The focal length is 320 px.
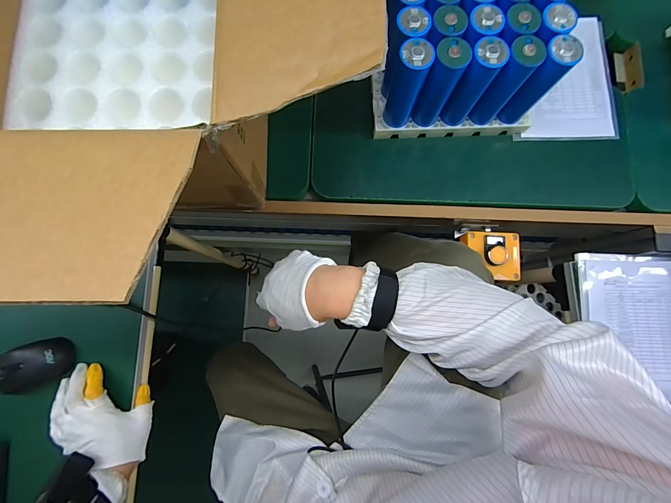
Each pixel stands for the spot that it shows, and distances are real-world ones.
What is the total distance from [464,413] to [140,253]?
1.353ft

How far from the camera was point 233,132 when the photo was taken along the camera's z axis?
31.6 cm

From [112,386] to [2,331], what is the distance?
8.33 inches

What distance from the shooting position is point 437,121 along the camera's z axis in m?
0.490

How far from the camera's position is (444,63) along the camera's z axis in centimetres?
36.9

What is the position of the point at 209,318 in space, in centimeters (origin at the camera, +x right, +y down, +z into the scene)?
(-45.5, 24.1, 116.3)

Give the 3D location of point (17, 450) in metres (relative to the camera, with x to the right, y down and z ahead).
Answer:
(-0.495, 0.311, 0.502)

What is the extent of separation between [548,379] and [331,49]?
30.8 centimetres

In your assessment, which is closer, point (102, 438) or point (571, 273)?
point (102, 438)

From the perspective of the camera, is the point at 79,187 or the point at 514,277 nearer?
the point at 79,187

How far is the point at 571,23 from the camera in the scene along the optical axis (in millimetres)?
378

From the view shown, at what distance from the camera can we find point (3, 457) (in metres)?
0.493

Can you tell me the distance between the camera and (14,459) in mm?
496

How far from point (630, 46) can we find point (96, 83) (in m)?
0.807

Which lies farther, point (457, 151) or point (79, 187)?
point (457, 151)

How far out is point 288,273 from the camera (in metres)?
0.378

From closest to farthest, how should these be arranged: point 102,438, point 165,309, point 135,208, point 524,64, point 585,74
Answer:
1. point 135,208
2. point 524,64
3. point 102,438
4. point 585,74
5. point 165,309

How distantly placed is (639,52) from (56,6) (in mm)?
871

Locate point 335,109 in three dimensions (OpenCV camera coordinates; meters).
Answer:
(0.000, -0.225, 0.510)

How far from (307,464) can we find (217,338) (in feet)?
2.747

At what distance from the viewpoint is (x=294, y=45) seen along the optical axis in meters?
0.241

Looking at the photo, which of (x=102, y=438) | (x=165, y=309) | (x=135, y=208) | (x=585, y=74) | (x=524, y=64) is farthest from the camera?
(x=165, y=309)

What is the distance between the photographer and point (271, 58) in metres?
0.246
